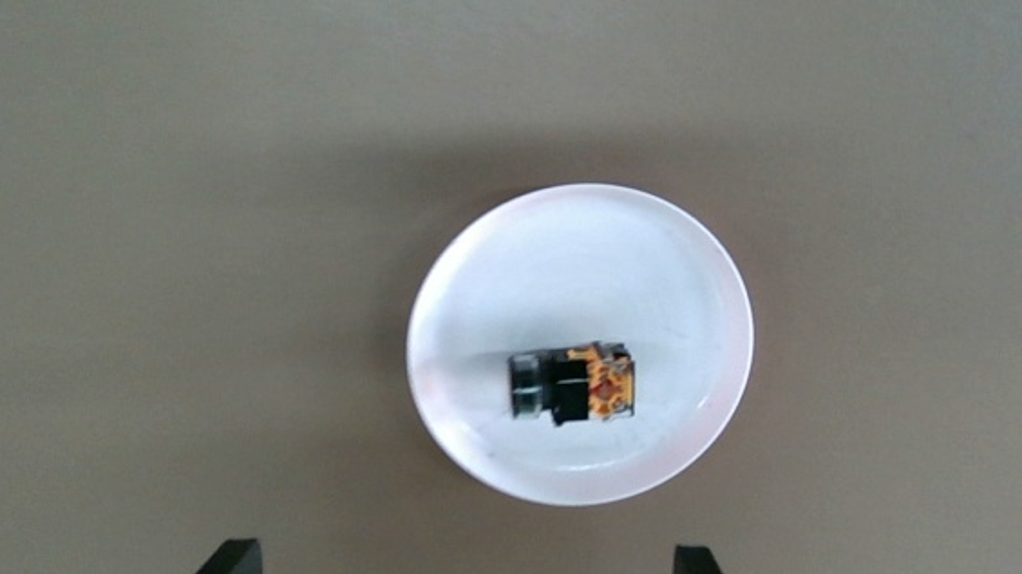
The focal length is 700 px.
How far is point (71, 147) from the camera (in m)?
0.35
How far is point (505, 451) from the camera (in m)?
0.41
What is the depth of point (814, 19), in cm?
34.3
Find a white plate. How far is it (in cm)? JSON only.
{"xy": [581, 263], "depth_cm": 37.7}
